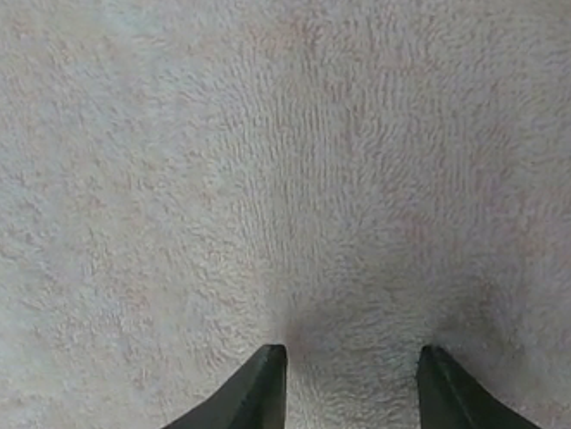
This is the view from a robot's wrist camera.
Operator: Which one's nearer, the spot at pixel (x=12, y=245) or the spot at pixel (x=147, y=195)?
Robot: spot at pixel (x=147, y=195)
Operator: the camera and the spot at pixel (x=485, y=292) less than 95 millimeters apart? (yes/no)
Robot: no
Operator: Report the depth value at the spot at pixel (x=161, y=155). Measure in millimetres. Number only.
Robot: 169
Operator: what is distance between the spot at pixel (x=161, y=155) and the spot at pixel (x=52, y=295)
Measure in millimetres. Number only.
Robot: 59
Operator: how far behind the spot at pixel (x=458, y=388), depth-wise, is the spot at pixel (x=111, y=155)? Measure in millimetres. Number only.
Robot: 65
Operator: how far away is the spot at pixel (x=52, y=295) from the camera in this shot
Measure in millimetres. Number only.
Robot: 197
